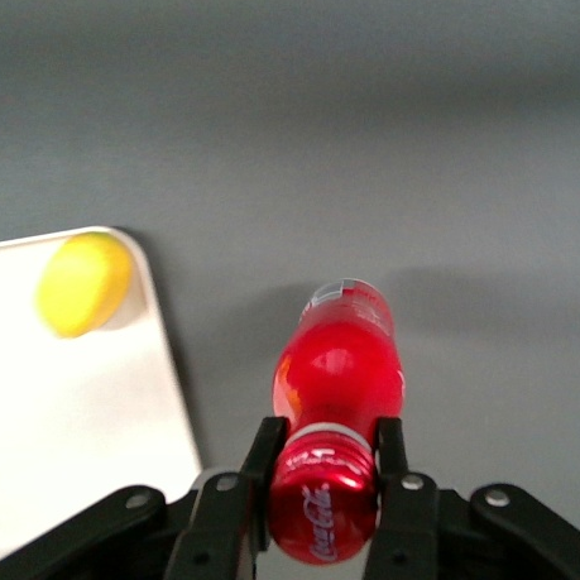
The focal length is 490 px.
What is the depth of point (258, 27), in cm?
34.7
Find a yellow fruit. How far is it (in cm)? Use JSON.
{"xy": [85, 282], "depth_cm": 32.4}
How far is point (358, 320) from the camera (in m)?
0.188
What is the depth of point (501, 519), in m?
0.094
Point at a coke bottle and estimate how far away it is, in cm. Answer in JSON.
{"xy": [338, 377], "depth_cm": 15.6}
